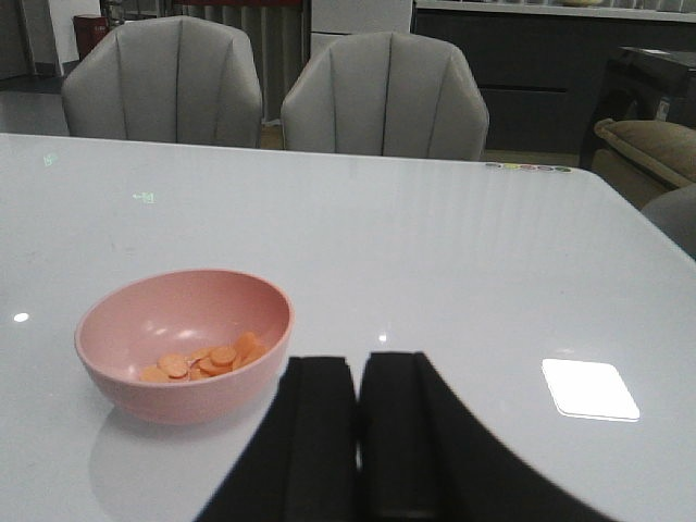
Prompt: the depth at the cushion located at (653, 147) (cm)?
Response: 138 cm from the camera.

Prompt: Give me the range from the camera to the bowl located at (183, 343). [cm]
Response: Roughly 40 cm.

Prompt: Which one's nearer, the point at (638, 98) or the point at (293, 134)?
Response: The point at (293, 134) sits closer.

